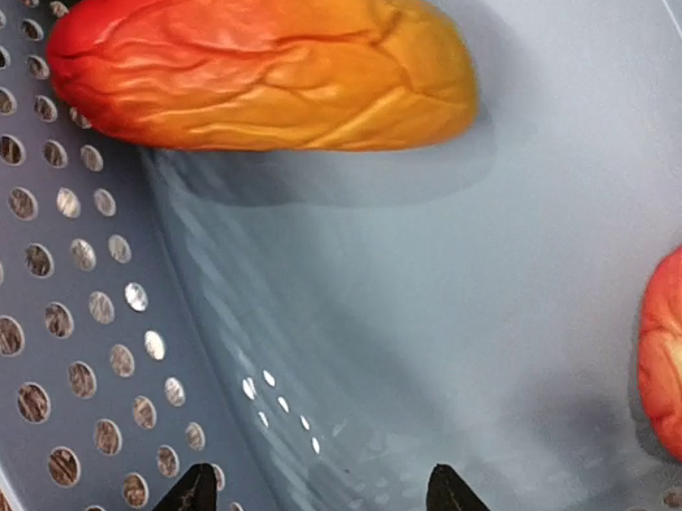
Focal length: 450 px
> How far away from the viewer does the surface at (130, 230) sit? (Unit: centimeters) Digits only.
12
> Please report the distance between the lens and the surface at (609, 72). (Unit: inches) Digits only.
4
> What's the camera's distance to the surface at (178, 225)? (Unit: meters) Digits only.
0.14
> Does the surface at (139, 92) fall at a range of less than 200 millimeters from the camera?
Yes.
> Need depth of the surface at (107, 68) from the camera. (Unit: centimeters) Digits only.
9
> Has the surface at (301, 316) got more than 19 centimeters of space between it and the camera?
No.
